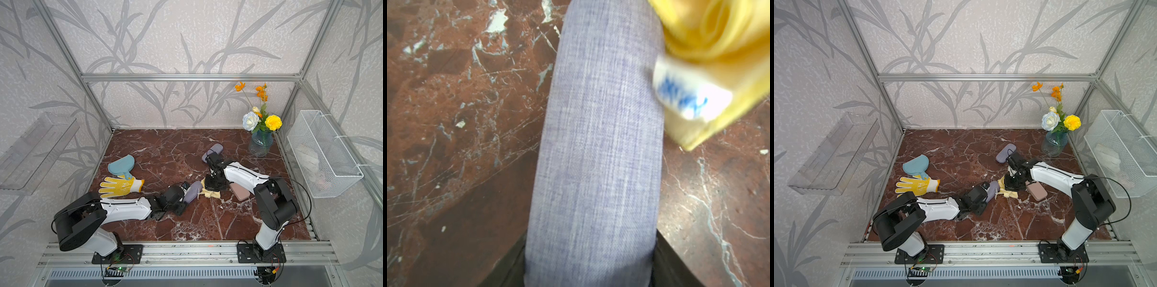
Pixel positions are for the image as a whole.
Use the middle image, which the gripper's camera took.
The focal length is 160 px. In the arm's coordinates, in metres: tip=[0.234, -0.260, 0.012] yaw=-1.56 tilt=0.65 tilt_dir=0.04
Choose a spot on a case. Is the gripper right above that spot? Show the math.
Case: pixel (598, 149)
Going straight down, the gripper lands at: (591, 230)
Offset right in the image ≈ 0.004 m
Offset up in the image ≈ 0.043 m
Image right, in the arm's axes = (cos(yaw), sin(yaw)) = (cos(-1.56), sin(-1.56)) = (0.011, -1.000)
Image up, in the arm's axes = (-sin(yaw), cos(yaw)) = (1.000, 0.011)
Move = offset right × image right + offset up × image up = 0.004 × (0.011, -1.000) + 0.043 × (1.000, 0.011) = (0.043, -0.004) m
Target = tip + move = (0.234, -0.260) + (0.043, -0.004) = (0.277, -0.264) m
Distance to move = √(0.043² + (-0.004)²) = 0.043 m
Lined up (within 0.02 m)? 0.043 ≥ 0.02, so no
